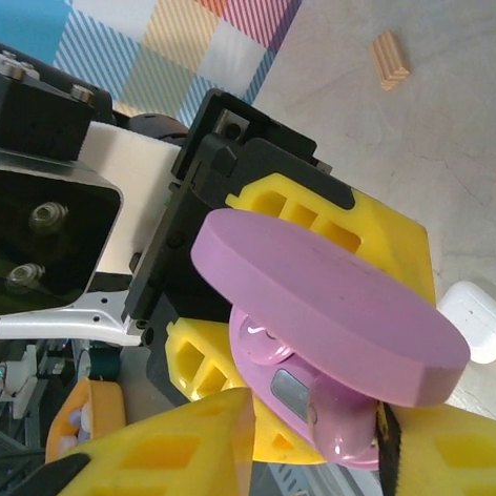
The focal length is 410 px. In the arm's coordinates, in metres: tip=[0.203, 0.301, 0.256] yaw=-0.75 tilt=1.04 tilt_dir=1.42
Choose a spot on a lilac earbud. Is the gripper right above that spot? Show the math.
Lilac earbud: pixel (341, 414)
Going straight down, the gripper lands at: (318, 409)
Error right in the picture ≈ 0.005 m
Error up in the picture ≈ -0.001 m
Picture right, in the arm's axes = (cos(yaw), sin(yaw)) = (cos(-0.75), sin(-0.75)) = (0.732, -0.682)
Picture up, in the arm's axes = (-sin(yaw), cos(yaw)) = (0.682, 0.732)
Move = error right × picture right + error up × picture up = 0.005 × (0.732, -0.682) + (-0.001) × (0.682, 0.732) = (0.003, -0.004) m
Target = tip + move = (0.203, 0.301) + (0.003, -0.004) = (0.206, 0.297) m
Length of the move = √(0.003² + (-0.004)²) = 0.005 m
Lined up (within 0.02 m)? 0.005 < 0.02, so yes
